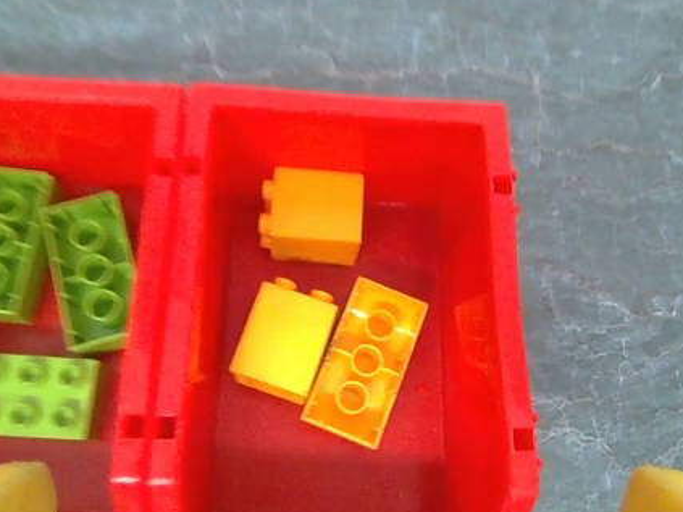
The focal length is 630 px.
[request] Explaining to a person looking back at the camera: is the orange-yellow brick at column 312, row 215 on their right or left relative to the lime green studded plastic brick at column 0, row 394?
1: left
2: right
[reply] 1: left
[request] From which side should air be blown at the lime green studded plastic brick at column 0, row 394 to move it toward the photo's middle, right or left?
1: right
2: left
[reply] 2: left
